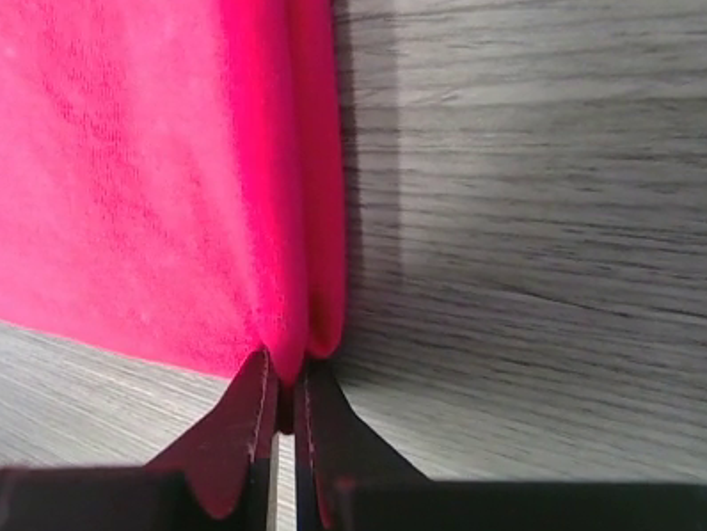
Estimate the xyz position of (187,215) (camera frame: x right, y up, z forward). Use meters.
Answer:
(-0.034, 0.010, 0.139)

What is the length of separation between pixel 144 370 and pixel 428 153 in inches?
4.64

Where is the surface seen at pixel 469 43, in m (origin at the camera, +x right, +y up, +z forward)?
(0.017, 0.032, 0.103)

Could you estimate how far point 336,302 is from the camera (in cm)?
13.3

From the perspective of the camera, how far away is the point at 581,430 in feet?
0.39

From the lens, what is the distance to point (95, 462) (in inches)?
9.53

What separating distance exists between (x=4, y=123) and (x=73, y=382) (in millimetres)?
96

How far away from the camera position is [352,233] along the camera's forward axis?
0.427 ft

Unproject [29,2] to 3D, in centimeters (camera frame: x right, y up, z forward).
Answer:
(-6.7, 5.4, 14.0)

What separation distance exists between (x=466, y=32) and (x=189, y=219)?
0.07 m

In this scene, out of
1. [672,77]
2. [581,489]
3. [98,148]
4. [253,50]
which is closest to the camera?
[581,489]

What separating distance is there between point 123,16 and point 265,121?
0.04 metres

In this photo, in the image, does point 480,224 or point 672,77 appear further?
point 480,224

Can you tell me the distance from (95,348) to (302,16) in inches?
5.38

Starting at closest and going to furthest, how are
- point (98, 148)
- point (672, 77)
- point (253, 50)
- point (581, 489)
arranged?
point (581, 489)
point (672, 77)
point (253, 50)
point (98, 148)

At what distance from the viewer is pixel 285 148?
0.12 meters

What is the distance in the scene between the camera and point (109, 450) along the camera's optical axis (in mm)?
231

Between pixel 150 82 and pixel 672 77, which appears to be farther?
pixel 150 82

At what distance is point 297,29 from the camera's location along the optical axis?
112 millimetres

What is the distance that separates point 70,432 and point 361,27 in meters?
0.20

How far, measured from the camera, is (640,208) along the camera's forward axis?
3.90 inches

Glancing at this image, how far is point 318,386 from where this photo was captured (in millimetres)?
120

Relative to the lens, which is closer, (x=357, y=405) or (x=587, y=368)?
(x=587, y=368)
